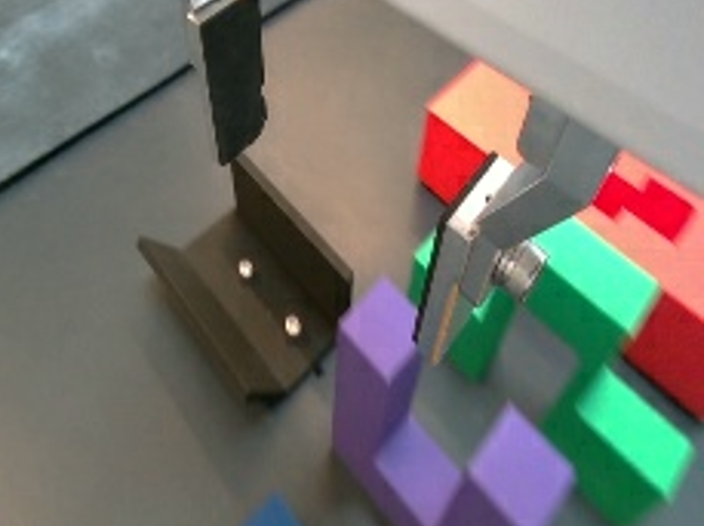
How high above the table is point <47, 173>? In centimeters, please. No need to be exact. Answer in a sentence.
It's 0 cm up.
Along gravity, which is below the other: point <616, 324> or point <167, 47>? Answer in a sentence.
It's point <167, 47>.
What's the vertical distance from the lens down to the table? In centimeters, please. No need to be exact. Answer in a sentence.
It's 28 cm up.
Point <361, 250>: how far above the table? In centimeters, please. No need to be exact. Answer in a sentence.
It's 0 cm up.
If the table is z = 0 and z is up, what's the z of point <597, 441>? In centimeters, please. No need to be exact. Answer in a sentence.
Its height is 4 cm.
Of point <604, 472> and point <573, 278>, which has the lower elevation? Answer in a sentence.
Point <604, 472> is lower.
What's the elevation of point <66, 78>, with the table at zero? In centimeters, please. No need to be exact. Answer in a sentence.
Its height is 3 cm.
